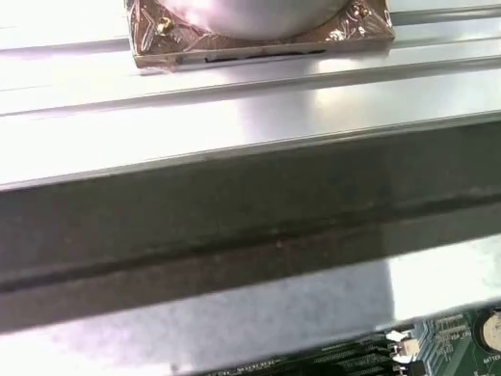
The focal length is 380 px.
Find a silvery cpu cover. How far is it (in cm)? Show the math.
Location: (171, 31)
Endpoints: (130, 33), (393, 33)
Apparent span = 393 − 130 = 263 px
Physical span ≈ 15.7 cm
Depth = focal length × physical span / apparent span = 380 × 15.7 / 263 = 22.7 cm
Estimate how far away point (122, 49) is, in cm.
22.1
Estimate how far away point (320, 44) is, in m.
0.232
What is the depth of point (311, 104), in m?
0.230
